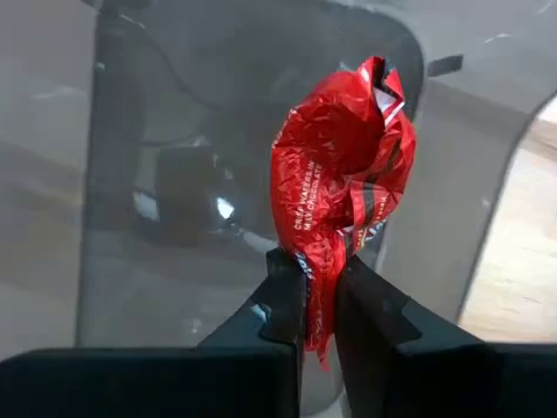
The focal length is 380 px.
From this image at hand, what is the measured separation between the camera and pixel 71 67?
143 millimetres

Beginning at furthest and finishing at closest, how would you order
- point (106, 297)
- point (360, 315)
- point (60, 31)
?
point (106, 297)
point (60, 31)
point (360, 315)

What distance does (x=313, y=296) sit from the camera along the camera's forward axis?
9.1 centimetres

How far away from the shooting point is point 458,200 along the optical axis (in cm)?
15.3

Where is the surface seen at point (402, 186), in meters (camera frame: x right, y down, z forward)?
(0.031, -0.006, 0.093)

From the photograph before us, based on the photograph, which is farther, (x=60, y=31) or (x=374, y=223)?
(x=60, y=31)

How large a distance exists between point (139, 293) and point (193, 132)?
0.07 m

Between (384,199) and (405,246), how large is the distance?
74mm

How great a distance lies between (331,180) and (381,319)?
0.110 ft

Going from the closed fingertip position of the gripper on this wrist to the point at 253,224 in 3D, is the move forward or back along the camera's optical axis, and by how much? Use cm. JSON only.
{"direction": "forward", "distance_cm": 4.7}

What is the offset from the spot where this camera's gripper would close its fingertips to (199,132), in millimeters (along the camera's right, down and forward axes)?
(-44, -48, 39)

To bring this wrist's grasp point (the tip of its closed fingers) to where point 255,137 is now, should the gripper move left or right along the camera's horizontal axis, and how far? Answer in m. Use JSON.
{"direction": "left", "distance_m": 0.022}

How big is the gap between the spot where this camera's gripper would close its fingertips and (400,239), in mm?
62

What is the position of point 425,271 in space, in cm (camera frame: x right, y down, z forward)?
(6.3, 2.7, 16.1)

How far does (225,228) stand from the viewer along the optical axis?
0.16 meters

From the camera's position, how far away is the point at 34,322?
0.17 metres

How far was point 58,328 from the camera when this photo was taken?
6.61 inches

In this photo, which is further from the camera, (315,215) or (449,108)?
(449,108)

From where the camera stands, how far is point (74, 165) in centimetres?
15.1

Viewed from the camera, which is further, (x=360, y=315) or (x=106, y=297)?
(x=106, y=297)

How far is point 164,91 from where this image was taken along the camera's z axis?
144mm

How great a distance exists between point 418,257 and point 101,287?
0.444 ft

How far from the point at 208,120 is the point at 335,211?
78 millimetres

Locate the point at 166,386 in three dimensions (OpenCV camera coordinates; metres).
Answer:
(-0.011, 0.017, 0.036)

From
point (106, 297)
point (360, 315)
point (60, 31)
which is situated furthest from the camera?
point (106, 297)

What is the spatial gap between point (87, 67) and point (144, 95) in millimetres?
23

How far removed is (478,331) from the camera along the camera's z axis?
167 mm
